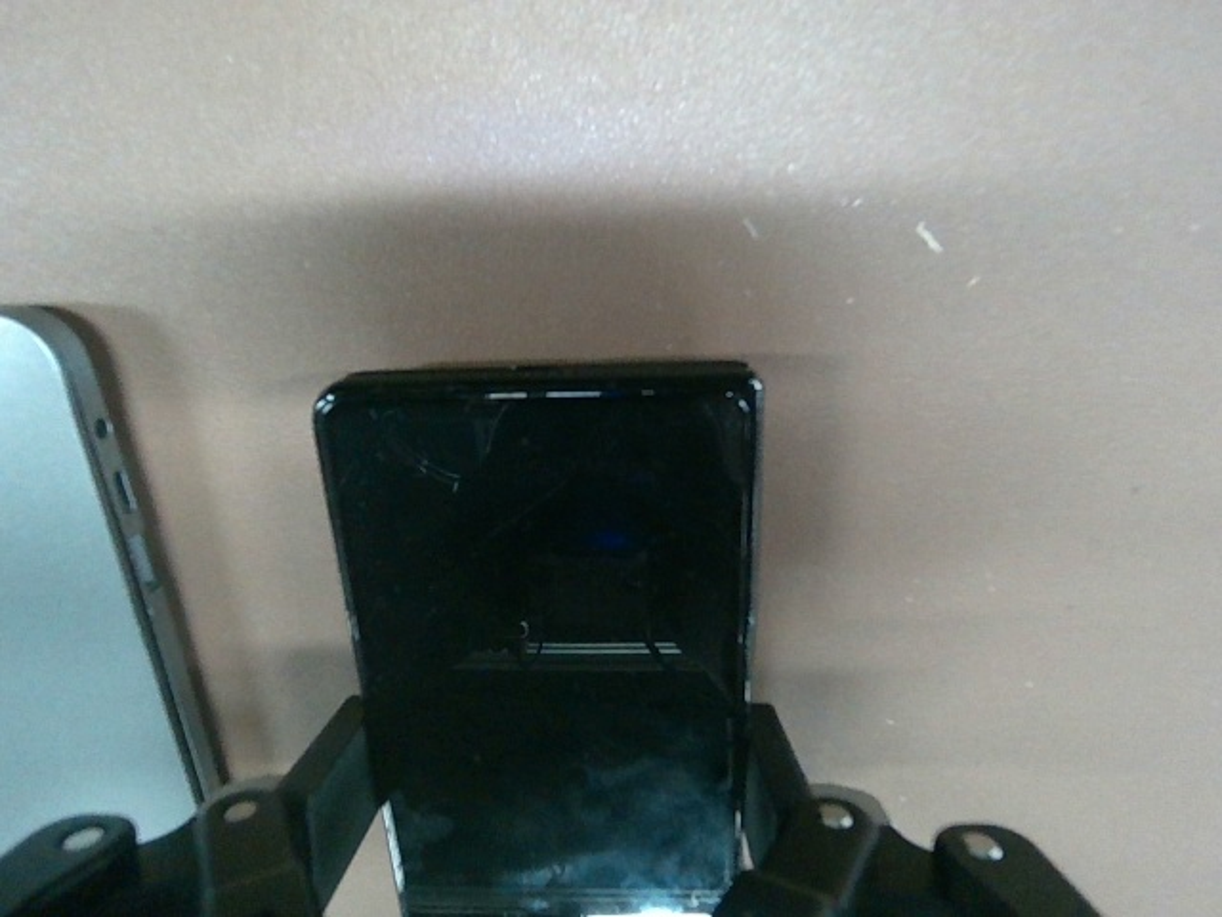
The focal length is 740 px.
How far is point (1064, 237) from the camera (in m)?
0.120
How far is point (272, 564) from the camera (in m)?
0.147
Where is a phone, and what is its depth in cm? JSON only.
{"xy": [545, 524], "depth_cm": 12.3}
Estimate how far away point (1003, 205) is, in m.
0.119
